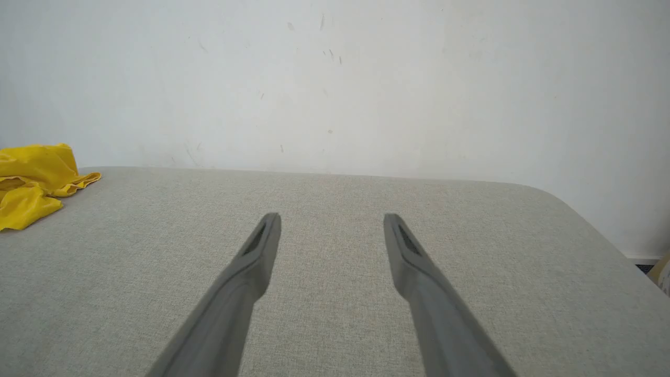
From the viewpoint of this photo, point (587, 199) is 596 millimeters away.
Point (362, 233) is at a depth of 327 millimeters.
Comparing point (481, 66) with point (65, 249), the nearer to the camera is point (65, 249).
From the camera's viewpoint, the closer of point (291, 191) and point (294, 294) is point (294, 294).
